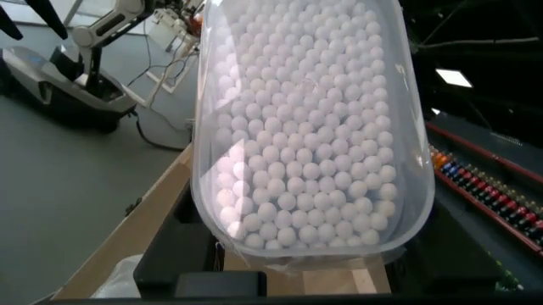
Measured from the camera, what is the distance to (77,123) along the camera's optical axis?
157.7cm

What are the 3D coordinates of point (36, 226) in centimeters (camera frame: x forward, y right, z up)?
(113.1, -96.1, -31.6)

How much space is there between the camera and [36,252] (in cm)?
106.4

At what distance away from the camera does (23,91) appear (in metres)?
1.473

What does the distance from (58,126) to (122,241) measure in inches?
58.87

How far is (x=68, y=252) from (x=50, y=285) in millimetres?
153

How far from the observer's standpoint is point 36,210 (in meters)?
1.178

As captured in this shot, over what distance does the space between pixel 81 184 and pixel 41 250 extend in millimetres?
420

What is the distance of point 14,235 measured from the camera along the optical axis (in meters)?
1.055

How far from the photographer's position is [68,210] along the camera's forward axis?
1.278 metres

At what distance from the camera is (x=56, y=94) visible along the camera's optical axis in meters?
1.437

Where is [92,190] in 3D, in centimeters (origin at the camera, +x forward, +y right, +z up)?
(145.4, -94.1, -21.1)

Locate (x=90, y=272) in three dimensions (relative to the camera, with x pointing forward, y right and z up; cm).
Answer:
(41.0, -26.9, -18.3)

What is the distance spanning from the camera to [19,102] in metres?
1.511

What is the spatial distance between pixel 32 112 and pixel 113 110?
0.430 metres

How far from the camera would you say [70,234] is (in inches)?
47.70

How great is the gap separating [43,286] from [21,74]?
3.473 feet

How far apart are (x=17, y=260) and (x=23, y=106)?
0.928 metres
